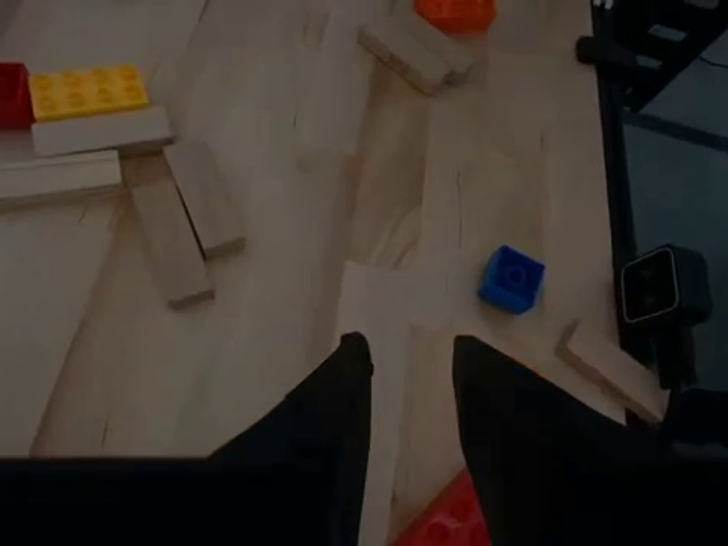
Quick one: depth of the spot at pixel [366, 510]? Tell me briefly.
In camera coordinates, the spot at pixel [366, 510] has a depth of 261 mm.

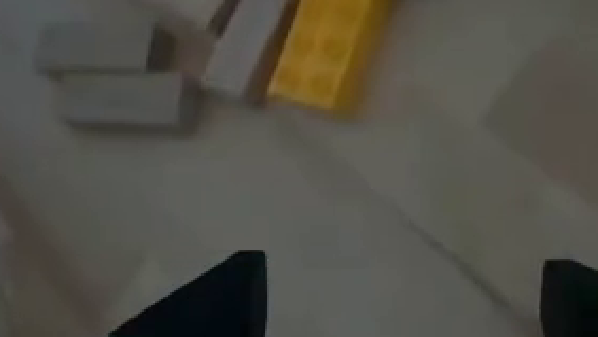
Quick one: depth of the spot at pixel [283, 240]? Tell me briefly.
In camera coordinates, the spot at pixel [283, 240] has a depth of 299 mm.

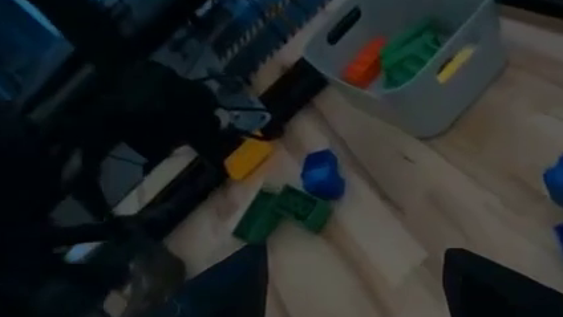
Quick one: depth of the spot at pixel [448, 287]? Tell me briefly.
In camera coordinates, the spot at pixel [448, 287] has a depth of 99 mm.

